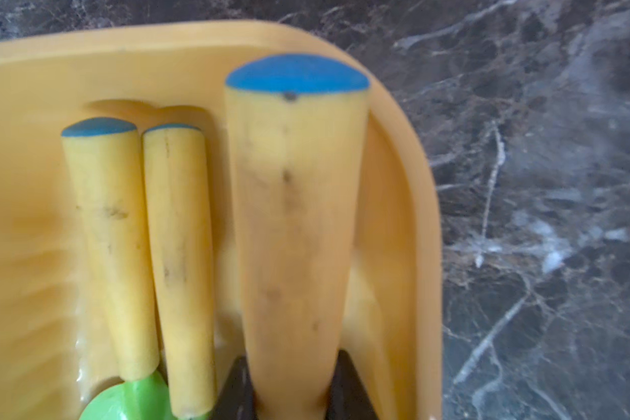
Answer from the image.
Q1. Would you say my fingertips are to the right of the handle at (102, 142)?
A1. Yes

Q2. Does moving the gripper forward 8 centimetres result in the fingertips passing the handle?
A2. Yes

